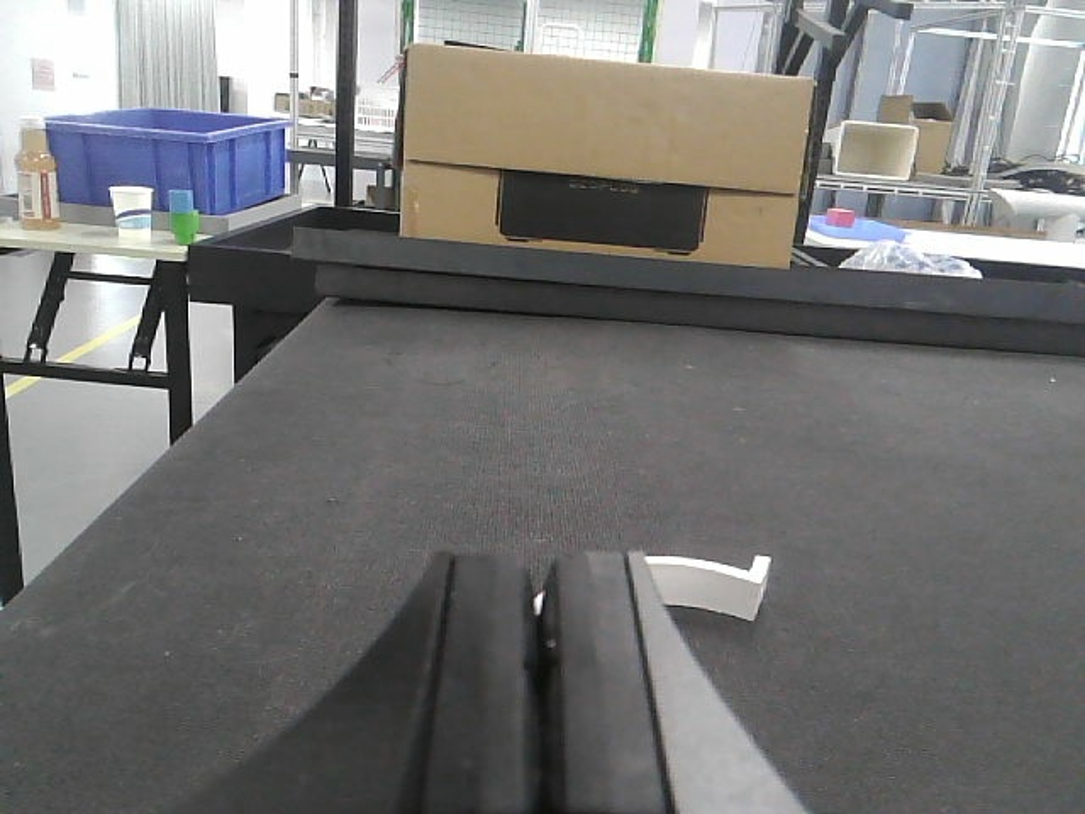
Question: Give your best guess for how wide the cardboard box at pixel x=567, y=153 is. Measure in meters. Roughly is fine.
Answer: 0.21

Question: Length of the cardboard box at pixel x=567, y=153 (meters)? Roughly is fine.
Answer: 0.46

